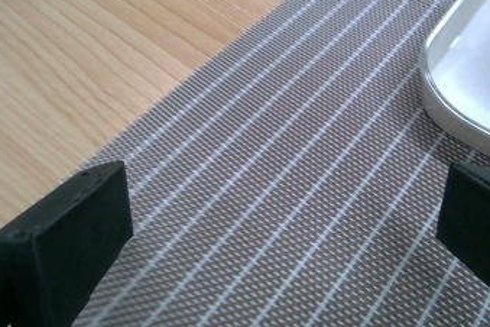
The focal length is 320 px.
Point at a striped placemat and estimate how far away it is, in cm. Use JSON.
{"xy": [297, 170], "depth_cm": 12.2}
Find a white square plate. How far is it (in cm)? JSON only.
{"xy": [489, 88], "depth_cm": 13.4}
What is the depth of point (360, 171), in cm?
12.1
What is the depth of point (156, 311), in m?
0.100
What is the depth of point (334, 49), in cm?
15.0
